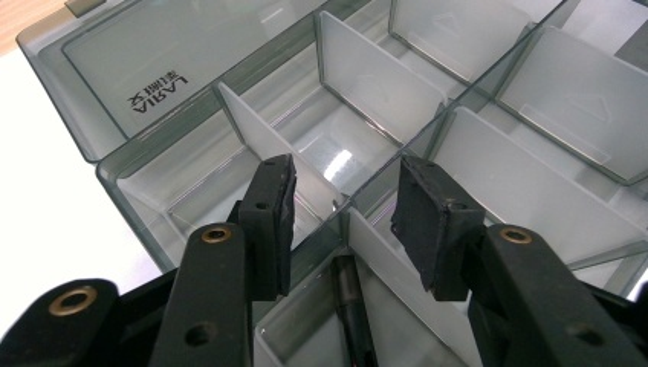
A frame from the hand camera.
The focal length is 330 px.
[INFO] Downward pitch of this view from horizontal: 65°
